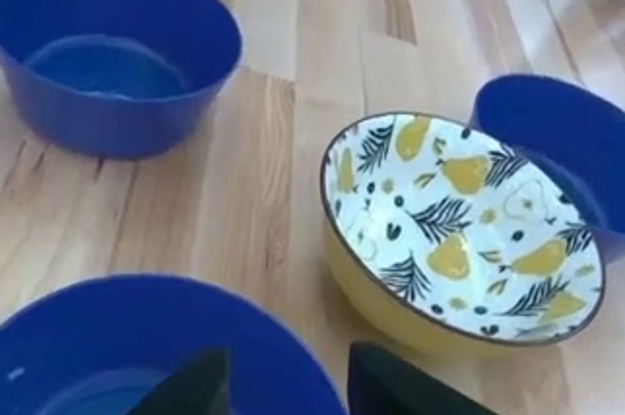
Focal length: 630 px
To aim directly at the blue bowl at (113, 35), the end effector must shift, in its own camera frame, up.
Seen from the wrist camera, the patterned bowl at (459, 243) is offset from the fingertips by 0.10 m right.
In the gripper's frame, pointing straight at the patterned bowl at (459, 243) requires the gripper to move down.
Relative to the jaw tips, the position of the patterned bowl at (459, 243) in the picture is higher.
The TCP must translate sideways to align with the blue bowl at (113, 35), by 0.08 m left.
